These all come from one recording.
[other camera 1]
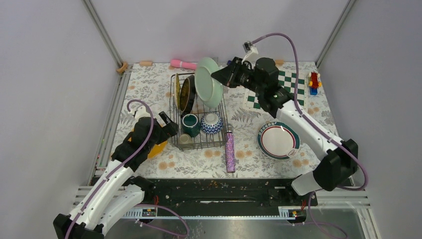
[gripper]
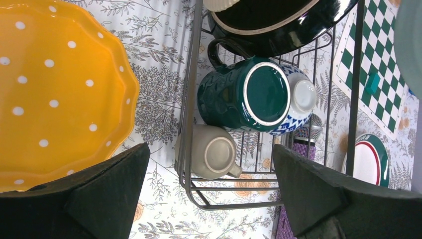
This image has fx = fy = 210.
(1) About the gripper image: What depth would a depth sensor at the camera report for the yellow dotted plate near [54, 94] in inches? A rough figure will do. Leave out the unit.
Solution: 9
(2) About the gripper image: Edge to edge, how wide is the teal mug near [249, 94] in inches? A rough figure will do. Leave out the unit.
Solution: 4
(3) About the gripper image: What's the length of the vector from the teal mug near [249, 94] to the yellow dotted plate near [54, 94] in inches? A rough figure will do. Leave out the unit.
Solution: 8
